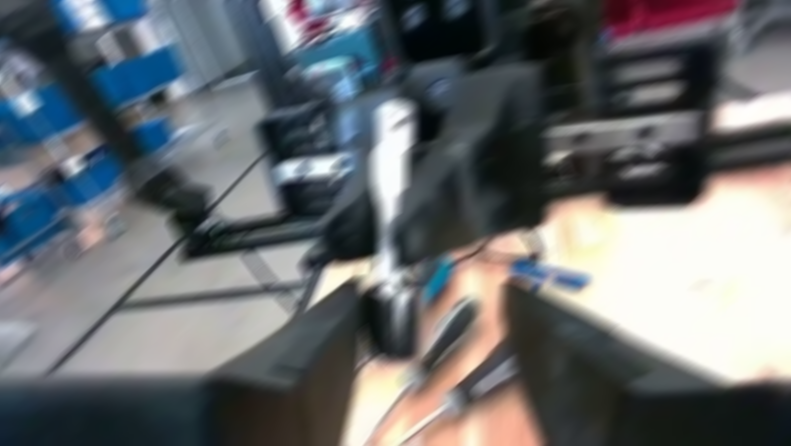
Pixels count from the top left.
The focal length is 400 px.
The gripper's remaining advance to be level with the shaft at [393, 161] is 2.2 cm.
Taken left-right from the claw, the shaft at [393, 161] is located 1.2 cm left.
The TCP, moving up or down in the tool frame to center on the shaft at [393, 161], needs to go 3.2 cm up.
